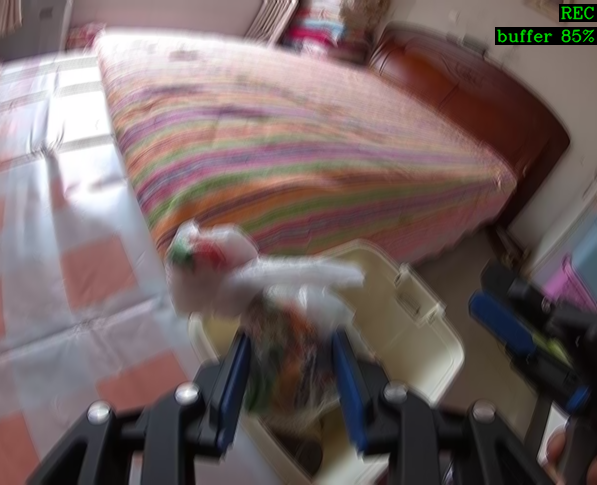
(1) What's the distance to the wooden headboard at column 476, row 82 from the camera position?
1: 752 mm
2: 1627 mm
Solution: 2
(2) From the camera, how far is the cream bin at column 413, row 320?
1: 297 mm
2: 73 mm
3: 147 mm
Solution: 1
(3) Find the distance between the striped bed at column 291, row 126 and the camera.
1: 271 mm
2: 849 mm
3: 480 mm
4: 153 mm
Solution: 3
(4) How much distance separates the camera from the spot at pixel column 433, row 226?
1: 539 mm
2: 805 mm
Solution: 2
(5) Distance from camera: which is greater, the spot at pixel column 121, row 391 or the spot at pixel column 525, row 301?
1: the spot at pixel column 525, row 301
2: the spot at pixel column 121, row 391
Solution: 2
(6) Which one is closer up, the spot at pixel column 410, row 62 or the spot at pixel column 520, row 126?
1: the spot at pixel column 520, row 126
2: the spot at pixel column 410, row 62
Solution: 1
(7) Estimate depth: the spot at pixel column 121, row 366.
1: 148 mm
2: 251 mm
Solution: 1
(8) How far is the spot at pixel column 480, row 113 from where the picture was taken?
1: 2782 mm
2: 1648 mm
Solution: 2
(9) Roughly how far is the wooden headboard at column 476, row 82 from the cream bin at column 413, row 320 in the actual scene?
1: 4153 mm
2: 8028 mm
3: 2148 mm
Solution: 3
